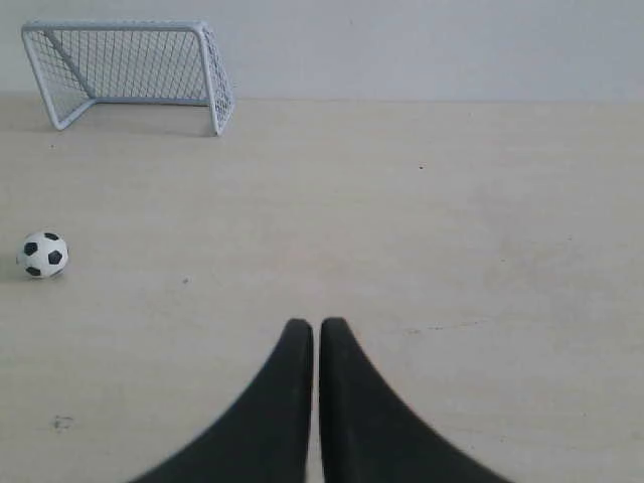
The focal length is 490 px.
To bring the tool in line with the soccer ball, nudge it left.
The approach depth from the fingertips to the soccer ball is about 248 mm.
